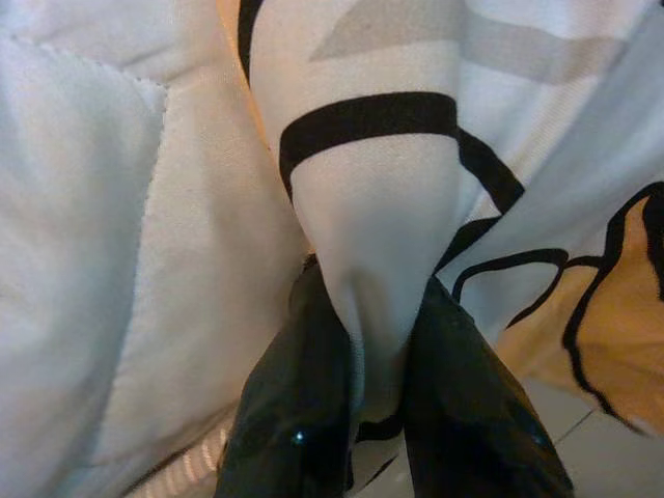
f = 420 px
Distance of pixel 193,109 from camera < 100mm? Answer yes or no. yes
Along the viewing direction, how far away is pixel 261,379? The distance from the camera to pixel 261,379 is 62mm.
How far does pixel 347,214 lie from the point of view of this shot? The z-distance from the camera to pixel 347,214 is 62mm.
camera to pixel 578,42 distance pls Pixel 578,42 lies at roughly 77mm from the camera.
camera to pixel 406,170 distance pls In camera coordinates, pixel 406,170 has a depth of 61mm.
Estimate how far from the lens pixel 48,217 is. From where the picture was taken, pixel 48,217 is about 73mm away.
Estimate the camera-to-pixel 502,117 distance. Relative to the camera, pixel 502,117 sits at a depth of 78mm.
